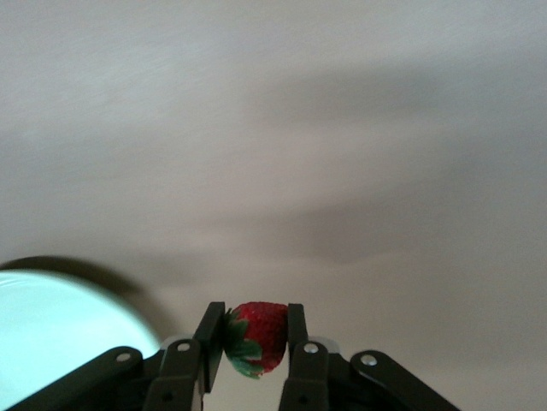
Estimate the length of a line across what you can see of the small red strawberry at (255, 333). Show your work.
True span ≈ 3.2 cm
Edge pixels: (255, 301), (255, 378)
Span in the image = 378 − 301 = 77 px
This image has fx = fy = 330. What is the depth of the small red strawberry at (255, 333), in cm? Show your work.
Depth = focal length × true span / span in the image = 330 × 3.2 / 77 = 13.7 cm
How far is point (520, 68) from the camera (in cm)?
20.6
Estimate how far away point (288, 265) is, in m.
0.253
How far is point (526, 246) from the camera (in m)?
0.250
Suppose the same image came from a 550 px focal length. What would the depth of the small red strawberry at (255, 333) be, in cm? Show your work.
Depth = focal length × true span / span in the image = 550 × 3.2 / 77 = 22.9 cm
